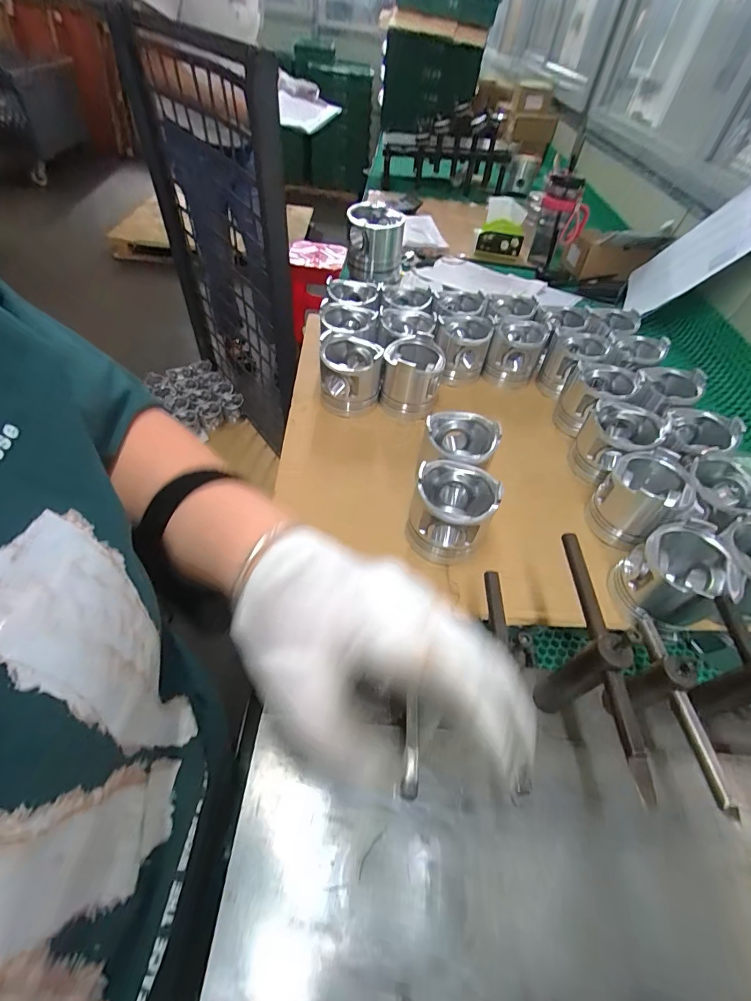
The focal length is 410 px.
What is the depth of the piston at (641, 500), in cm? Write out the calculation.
Edges: (587, 522), (686, 469)
Physical size ~ 12.7 cm
Size in pixels = sqrt((686 - 587)**2 + (522 - 469)**2) = 112 px
Depth = focal length * physical size / size in pixels = 410 * 12.7 / 112 = 46.5 cm
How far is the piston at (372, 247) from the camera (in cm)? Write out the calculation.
Edges: (376, 203), (376, 284)
Physical size ~ 16.5 cm
Size in pixels = 284 - 203 = 81 px
Depth = focal length * physical size / size in pixels = 410 * 16.5 / 81 = 83.5 cm
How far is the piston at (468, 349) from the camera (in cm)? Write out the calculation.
Edges: (463, 314), (463, 382)
Physical size ~ 10.7 cm
Size in pixels = 382 - 314 = 68 px
Depth = focal length * physical size / size in pixels = 410 * 10.7 / 68 = 64.5 cm
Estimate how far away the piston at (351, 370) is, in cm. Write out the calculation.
Edges: (346, 335), (346, 416)
Physical size ~ 11.2 cm
Size in pixels = 416 - 335 = 81 px
Depth = focal length * physical size / size in pixels = 410 * 11.2 / 81 = 56.7 cm
